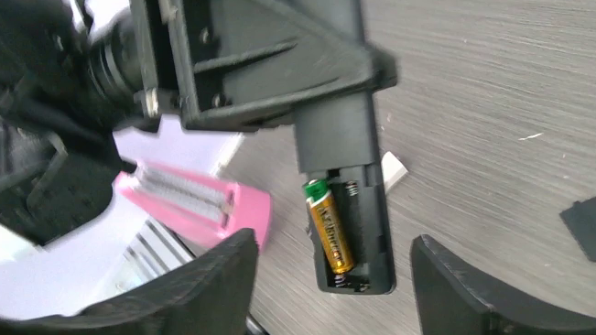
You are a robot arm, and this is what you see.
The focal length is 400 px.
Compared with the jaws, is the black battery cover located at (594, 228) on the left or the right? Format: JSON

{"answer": "right"}

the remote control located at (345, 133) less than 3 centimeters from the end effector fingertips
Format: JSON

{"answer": false}

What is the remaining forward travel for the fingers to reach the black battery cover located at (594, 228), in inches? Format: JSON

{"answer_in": 5.5}

